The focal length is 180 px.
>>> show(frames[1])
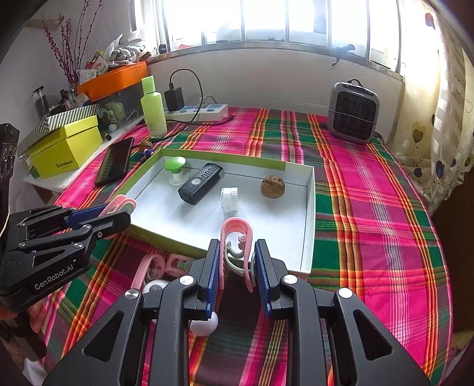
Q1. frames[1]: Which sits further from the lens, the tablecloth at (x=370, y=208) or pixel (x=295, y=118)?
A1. pixel (x=295, y=118)

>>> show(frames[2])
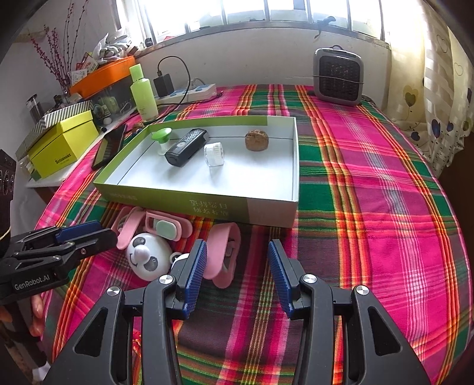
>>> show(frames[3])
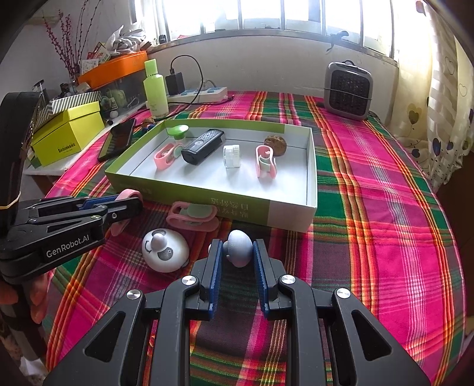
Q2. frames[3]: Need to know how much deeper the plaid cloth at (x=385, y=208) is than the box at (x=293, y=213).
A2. about 2.3 cm

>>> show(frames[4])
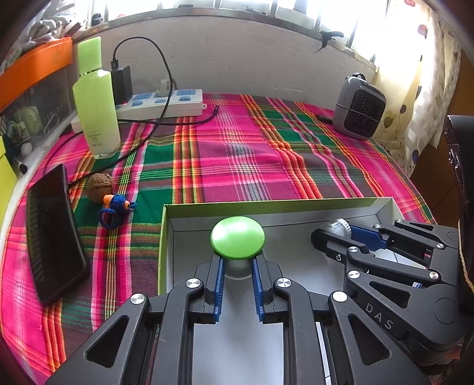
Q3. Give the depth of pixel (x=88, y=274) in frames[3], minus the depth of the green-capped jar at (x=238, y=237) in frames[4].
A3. 2.6 cm

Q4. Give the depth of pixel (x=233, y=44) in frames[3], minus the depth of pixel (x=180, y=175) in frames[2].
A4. 23.6 cm

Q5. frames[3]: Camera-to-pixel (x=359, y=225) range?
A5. about 15.5 cm

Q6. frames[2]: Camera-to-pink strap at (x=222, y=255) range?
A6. about 11.9 cm

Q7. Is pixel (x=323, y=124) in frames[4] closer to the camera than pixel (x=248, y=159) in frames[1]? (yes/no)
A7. no

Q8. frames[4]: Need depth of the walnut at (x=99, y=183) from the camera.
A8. about 13.2 cm

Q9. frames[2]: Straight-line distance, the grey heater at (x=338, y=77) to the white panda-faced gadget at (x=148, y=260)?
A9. about 45.3 cm

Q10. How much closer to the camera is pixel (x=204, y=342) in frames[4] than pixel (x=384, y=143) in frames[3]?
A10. 17.6 cm

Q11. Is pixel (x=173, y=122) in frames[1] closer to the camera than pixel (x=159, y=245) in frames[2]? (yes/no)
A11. no

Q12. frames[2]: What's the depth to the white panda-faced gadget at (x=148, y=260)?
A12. about 13.0 cm

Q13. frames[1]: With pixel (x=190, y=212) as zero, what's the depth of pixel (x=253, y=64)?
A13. about 24.8 cm

